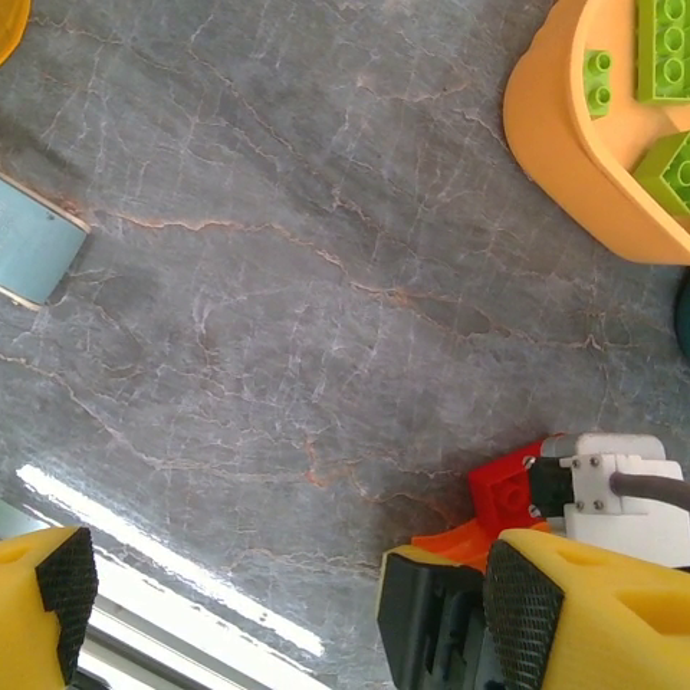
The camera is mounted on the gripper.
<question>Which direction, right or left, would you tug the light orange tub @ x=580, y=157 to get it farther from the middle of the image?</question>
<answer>right</answer>
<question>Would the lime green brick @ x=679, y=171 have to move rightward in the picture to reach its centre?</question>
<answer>no</answer>
